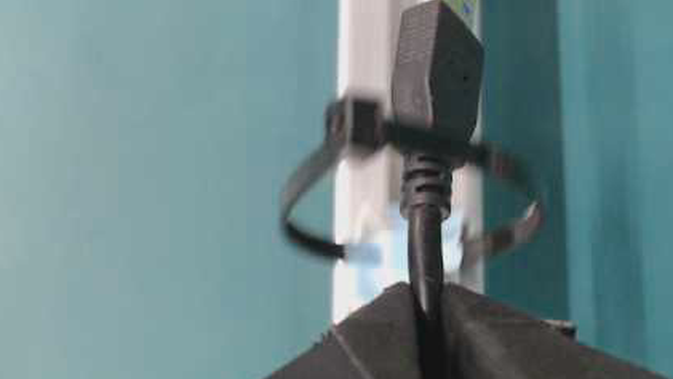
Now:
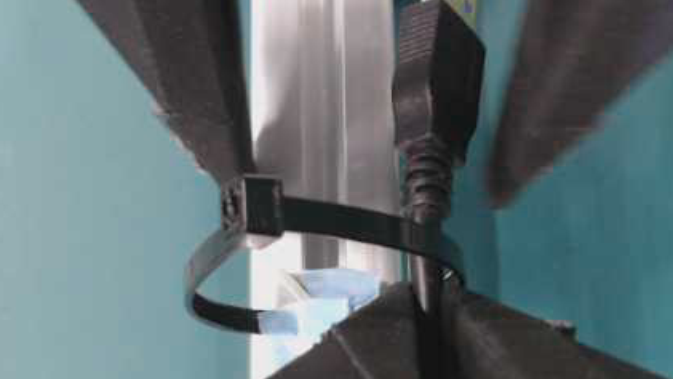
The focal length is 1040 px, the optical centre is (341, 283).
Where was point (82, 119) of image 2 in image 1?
[163, 58]
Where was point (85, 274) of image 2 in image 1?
[163, 208]
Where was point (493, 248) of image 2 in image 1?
[562, 199]
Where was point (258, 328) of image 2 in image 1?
[344, 256]
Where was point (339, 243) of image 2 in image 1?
hidden
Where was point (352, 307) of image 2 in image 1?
hidden
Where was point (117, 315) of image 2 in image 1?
[193, 249]
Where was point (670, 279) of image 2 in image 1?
out of view
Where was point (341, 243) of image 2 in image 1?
hidden
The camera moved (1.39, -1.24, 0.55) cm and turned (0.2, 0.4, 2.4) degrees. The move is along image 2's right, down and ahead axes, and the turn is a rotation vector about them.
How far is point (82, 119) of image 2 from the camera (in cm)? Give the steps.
In image 1: (163, 58)
Lens distortion: small
With the camera's turn undone = (163, 58) rotated by (-0.2, -0.4, -2.4) degrees = (146, 69)
Parallax in x = 146 - 82 = 64 px
Pixels from centre = 146 - 341 = -195 px
Depth = (focal length * move right - pixels from centre * move ahead) / parallax = (1040 * 1.39 - (-195) * 0.55) / 64 = (1445.6 - (-107.25)) / 64 = 1552.85 / 64 = 24.3 cm
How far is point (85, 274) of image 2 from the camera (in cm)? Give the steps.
In image 1: (163, 208)
Lens distortion: small
With the camera's turn undone = (163, 208) rotated by (-0.2, -0.4, -2.4) degrees = (153, 219)
Parallax in x = 153 - 85 = 68 px
Pixels from centre = 153 - 341 = -188 px
Depth = (focal length * move right - pixels from centre * move ahead) / parallax = (1040 * 1.39 - (-188) * 0.55) / 68 = (1445.6 - (-103.4)) / 68 = 1549 / 68 = 22.8 cm
